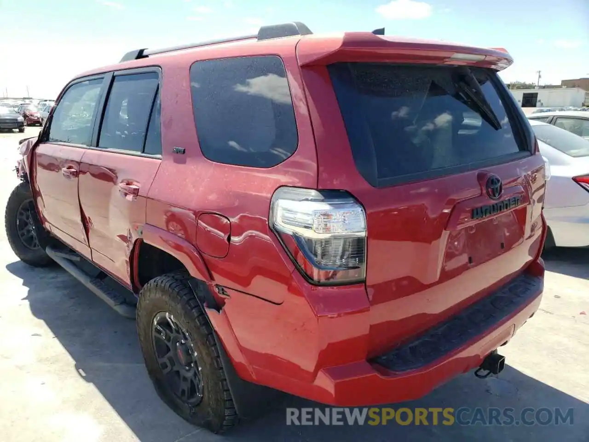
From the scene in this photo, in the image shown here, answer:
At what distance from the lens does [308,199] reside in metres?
1.71

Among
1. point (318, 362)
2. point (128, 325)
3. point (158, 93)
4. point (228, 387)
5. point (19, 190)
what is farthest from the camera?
point (19, 190)

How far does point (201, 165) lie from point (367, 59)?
890 millimetres

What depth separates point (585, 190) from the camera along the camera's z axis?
4.66 meters

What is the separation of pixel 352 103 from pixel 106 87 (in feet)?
6.89

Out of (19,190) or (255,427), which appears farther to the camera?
(19,190)

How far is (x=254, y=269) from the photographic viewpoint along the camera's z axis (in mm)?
1841

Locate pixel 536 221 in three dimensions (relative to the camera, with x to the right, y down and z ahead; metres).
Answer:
(1.39, 0.00, 2.62)

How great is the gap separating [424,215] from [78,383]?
242cm

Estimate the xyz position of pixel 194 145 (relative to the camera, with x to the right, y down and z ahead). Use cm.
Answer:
(-49, -37, 223)

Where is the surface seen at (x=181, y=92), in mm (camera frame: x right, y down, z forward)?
(-582, -665, 2363)

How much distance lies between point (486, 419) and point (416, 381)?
110 cm

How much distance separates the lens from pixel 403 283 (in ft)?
6.06

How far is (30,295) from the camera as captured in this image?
4.22 m

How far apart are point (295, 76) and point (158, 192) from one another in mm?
975

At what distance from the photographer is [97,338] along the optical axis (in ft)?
11.4

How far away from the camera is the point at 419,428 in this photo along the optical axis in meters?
2.53

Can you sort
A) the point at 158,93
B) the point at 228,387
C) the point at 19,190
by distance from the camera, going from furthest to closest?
the point at 19,190
the point at 158,93
the point at 228,387

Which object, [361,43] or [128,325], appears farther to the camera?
[128,325]

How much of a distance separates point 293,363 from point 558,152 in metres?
4.50

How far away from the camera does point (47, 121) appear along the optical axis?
13.7 ft

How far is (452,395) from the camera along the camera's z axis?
2805 mm

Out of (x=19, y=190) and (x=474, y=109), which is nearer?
(x=474, y=109)
